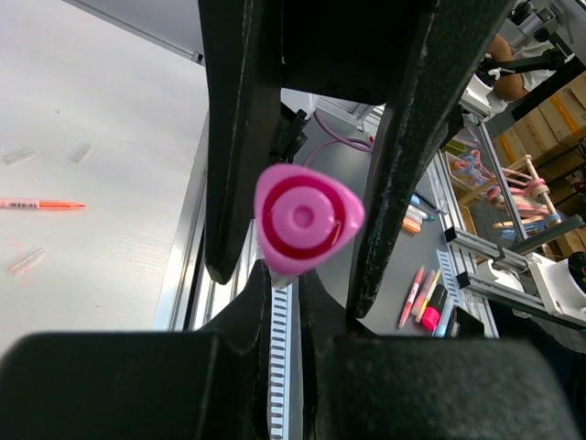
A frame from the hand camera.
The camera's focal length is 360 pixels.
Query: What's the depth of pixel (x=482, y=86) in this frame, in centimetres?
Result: Approximately 126.8 centimetres.
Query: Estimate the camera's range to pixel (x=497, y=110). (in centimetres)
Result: It's about 138.0 centimetres away.
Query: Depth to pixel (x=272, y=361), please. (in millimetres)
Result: Around 441 millimetres.
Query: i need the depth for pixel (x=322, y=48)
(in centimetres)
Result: Somewhere near 11.7 centimetres.
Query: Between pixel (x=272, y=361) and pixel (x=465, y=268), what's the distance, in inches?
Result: Estimated: 20.1 inches.
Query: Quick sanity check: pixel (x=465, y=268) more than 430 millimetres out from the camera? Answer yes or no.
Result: yes
